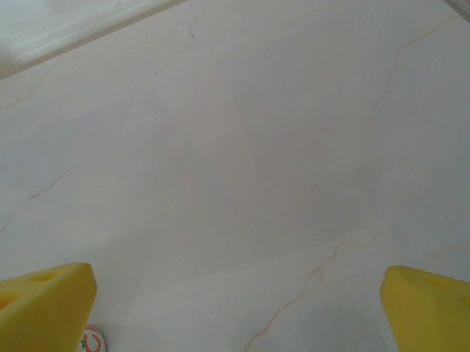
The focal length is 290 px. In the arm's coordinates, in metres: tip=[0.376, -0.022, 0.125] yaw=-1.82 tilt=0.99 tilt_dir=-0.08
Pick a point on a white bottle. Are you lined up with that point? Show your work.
White bottle: pixel (92, 341)
Spot straight below the gripper: (278, 307)
Error right in the picture ≈ -0.133 m
Error up in the picture ≈ -0.021 m
Picture right, in the arm's axes = (cos(yaw), sin(yaw)) = (cos(-1.82), sin(-1.82)) = (-0.247, -0.969)
Picture up, in the arm's axes = (-sin(yaw), cos(yaw)) = (0.969, -0.247)
Move = error right × picture right + error up × picture up = -0.133 × (-0.247, -0.969) + (-0.021) × (0.969, -0.247) = (0.013, 0.134) m
New position = tip + move = (0.376, -0.022) + (0.013, 0.134) = (0.389, 0.112) m
Length of the move = √(0.013² + 0.134²) = 0.135 m
Lined up (within 0.02 m)? 0.135 ≥ 0.02, so no
